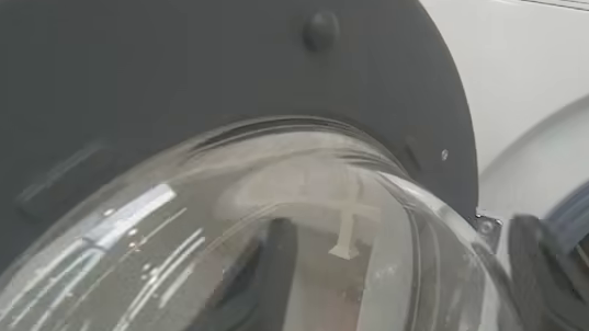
measured depth of the surface at <565, 192> (meters) = 0.41
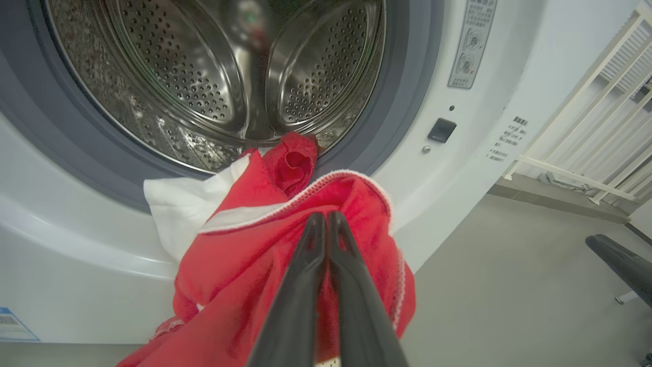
measured depth of the steel drum seen at <204, 76> (meters) = 0.51
